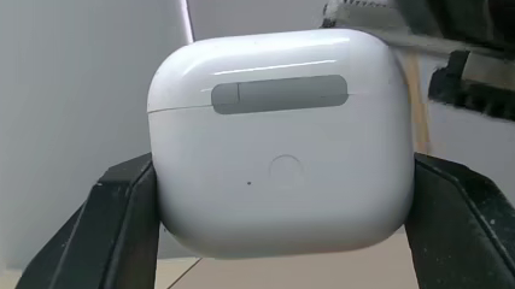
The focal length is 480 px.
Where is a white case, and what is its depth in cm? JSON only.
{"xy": [284, 142], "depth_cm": 8.6}
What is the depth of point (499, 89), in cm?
10.4
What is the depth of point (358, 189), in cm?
8.5
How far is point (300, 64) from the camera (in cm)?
8.5
